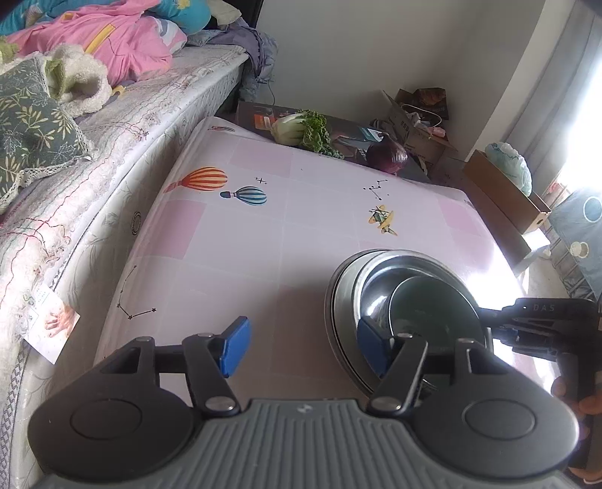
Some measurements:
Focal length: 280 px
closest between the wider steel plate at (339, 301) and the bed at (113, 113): the wider steel plate
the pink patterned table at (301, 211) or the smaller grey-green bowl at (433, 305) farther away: the pink patterned table
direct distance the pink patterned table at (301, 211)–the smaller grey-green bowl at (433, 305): 21 centimeters
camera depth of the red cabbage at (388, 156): 60 centimeters
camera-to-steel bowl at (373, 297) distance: 25 centimeters
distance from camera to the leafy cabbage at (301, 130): 56 centimeters
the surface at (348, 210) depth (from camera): 41 centimeters
